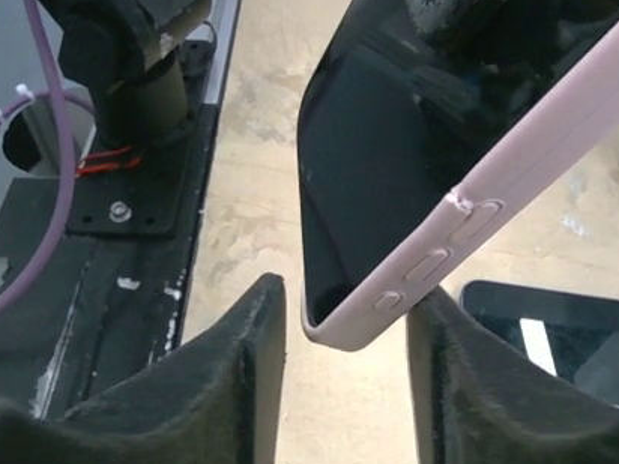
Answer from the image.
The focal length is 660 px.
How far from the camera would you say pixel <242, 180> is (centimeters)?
45.8 cm
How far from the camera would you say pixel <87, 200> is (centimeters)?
43.5 cm
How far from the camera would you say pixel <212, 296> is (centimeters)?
40.2 cm
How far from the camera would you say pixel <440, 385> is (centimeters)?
10.6 cm
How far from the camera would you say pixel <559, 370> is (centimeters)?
35.5 cm
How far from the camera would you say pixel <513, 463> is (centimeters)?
6.0 cm
